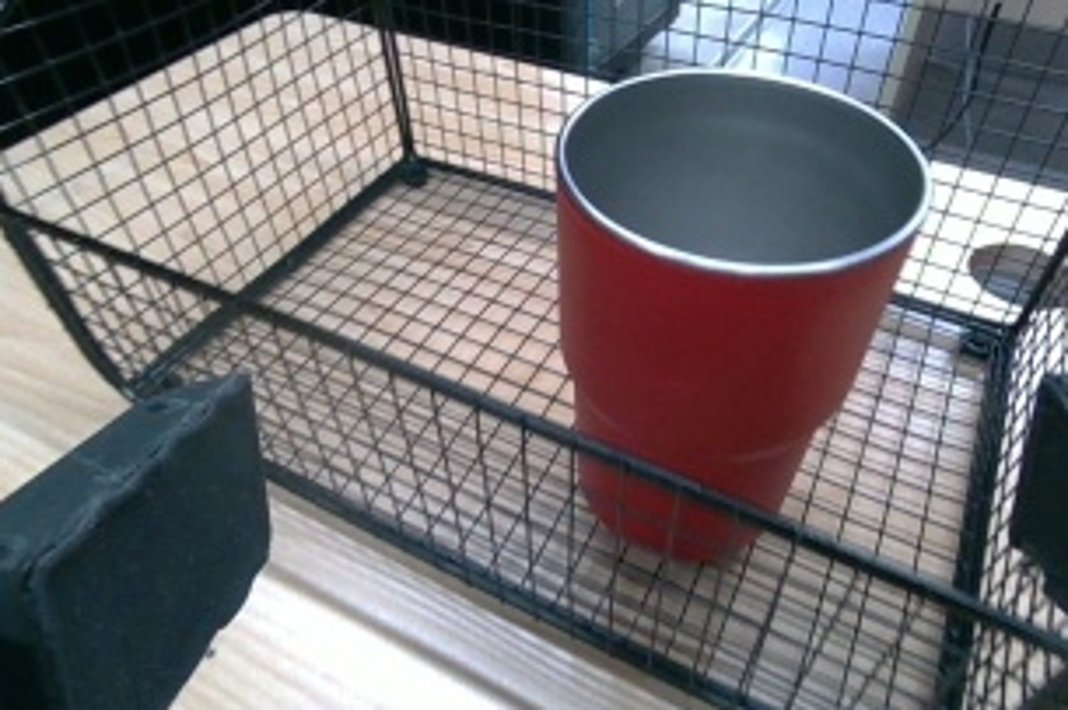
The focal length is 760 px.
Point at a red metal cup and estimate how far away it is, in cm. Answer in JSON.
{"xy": [730, 306], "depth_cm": 15.1}
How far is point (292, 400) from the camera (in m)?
0.31
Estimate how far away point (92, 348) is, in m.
0.29
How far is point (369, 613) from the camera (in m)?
0.25
